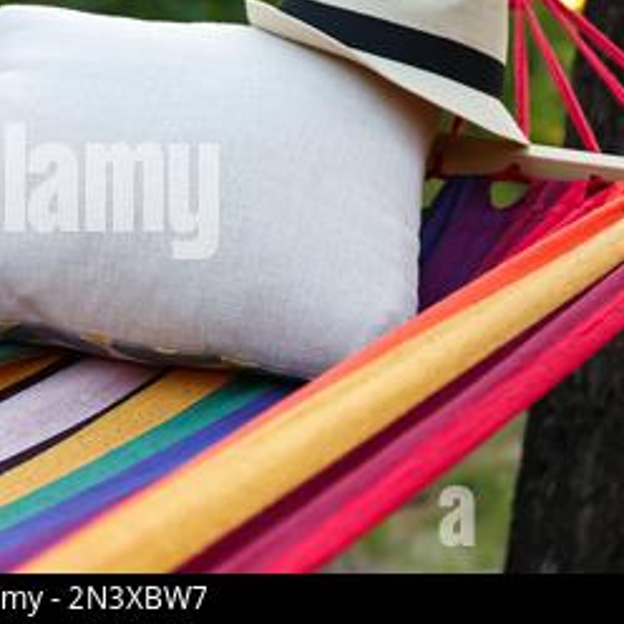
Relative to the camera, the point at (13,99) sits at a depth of 208 centimetres.
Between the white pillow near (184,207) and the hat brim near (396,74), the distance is 24 centimetres.
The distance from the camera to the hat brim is 208 centimetres.
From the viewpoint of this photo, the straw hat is 212 centimetres away.
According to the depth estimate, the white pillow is 197 centimetres from the camera.
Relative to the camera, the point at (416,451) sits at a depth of 166 centimetres.
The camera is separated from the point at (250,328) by 195 centimetres.
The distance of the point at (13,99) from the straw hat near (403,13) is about 34 centimetres.
